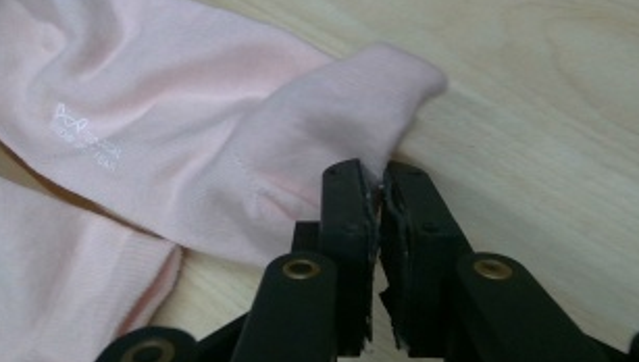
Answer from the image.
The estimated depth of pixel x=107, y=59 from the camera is 152 mm.
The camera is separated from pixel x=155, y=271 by 111 mm.
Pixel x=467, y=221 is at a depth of 123 mm.
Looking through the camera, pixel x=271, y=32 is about 129 mm away.
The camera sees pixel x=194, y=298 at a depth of 115 mm.
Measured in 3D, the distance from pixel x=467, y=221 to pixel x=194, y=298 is 75 mm.
